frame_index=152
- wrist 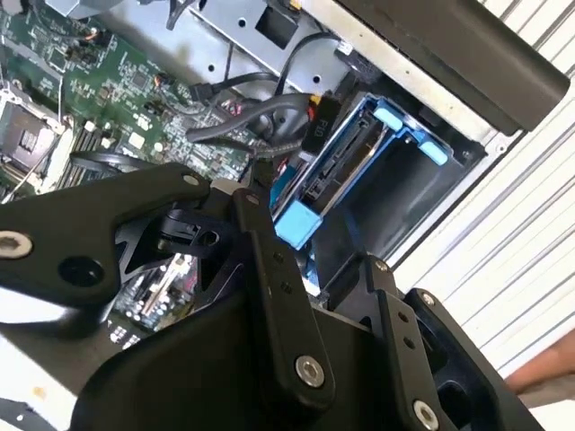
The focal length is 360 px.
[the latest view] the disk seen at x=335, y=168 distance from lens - 0.209 m
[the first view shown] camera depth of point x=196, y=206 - 0.105 m
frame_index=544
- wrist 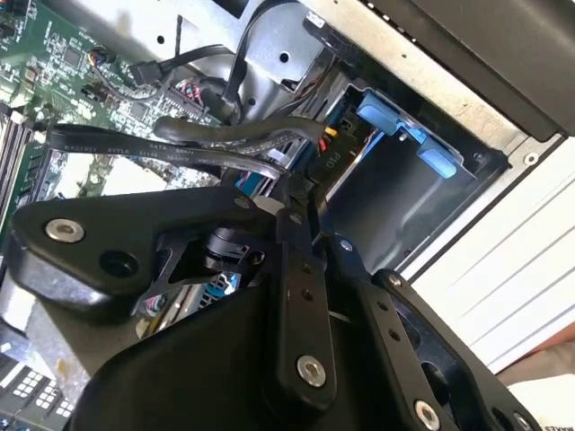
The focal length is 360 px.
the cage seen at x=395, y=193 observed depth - 0.213 m
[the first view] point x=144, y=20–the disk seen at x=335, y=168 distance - 0.247 m
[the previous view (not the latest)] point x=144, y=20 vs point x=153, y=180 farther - point x=144, y=20
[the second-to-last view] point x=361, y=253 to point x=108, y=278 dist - 0.084 m
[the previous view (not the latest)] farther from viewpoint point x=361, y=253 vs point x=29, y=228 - point x=361, y=253
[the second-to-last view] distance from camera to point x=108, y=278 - 0.064 m
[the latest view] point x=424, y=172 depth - 0.198 m
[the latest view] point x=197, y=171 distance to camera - 0.300 m
